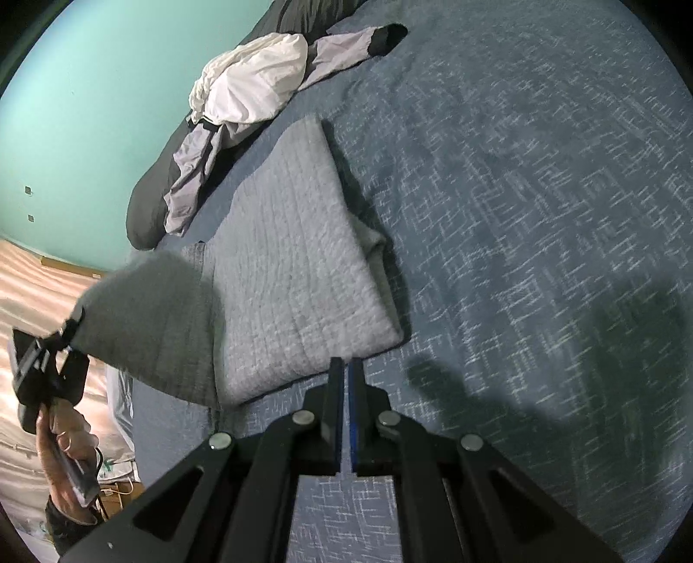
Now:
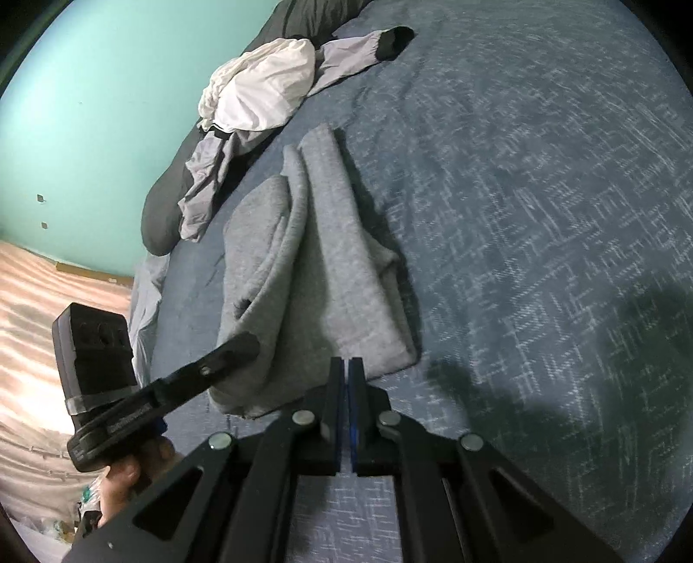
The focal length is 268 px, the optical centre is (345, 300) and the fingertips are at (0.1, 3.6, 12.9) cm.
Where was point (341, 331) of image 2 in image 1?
[325, 310]
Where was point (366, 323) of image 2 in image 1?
[351, 301]
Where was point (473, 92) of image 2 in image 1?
[464, 84]
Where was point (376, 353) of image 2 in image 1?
[361, 330]
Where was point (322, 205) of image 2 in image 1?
[308, 190]
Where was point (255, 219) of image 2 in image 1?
[243, 208]
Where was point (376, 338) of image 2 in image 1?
[362, 315]
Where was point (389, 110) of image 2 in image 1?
[379, 101]
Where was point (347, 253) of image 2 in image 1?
[332, 234]
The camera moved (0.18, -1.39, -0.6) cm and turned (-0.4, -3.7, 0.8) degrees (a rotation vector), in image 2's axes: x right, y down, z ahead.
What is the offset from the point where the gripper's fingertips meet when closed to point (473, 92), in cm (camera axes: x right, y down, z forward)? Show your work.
Match in image 1: (464, 84)
Lens distortion: too large to triangulate
Estimated depth ≈ 15.8 cm
Right of the camera ≈ 11.0 cm
Down from the camera ≈ -17.9 cm
Offset = (right, down, depth) - fingertips = (11.0, -17.9, 15.8) - (0.1, 3.6, 12.9) = (10.9, -21.5, 2.9) cm
Between the fingers? no
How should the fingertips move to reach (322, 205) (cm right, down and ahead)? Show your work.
Match in image 1: (308, 190)
Lens distortion: too large to triangulate
Estimated depth ≈ 23.0 cm
Right of the camera ≈ -2.2 cm
Down from the camera ≈ -8.5 cm
Offset = (right, down, depth) - fingertips = (-2.2, -8.5, 23.0) - (0.1, 3.6, 12.9) = (-2.3, -12.1, 10.1) cm
Between the fingers? no
